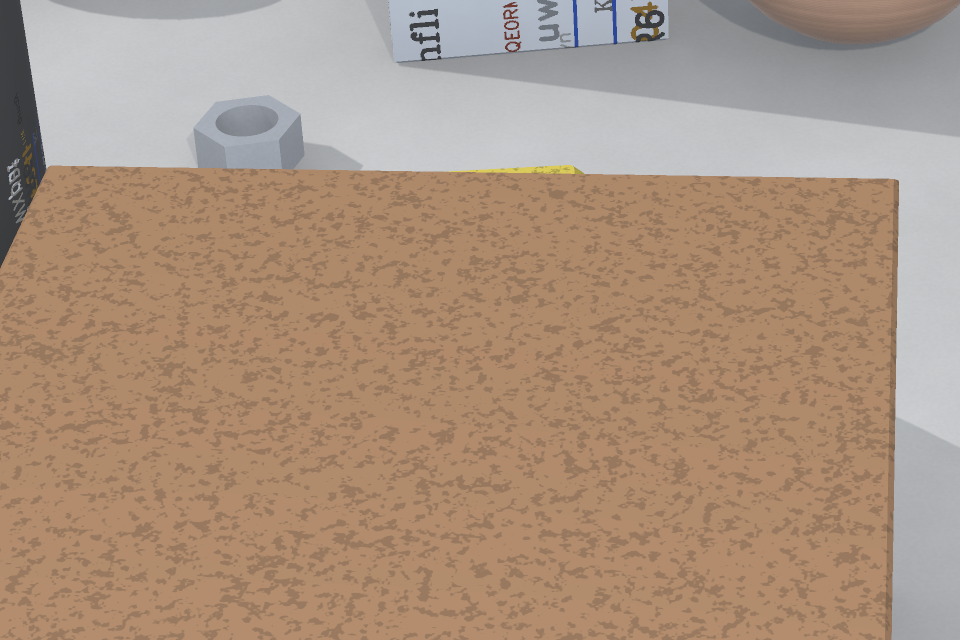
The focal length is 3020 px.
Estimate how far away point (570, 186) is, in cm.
45.8
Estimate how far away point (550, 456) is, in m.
0.401
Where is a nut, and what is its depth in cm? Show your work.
Position in the image: (249, 135)
Opposite edges: (194, 132), (301, 132)
Size in the image = 301 − 194 = 107 px
Real size ≈ 2.2 cm
Distance from the camera = focal length × real size / size in the image = 3020 × 2.2 / 107 = 62.1 cm
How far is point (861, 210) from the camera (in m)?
0.448
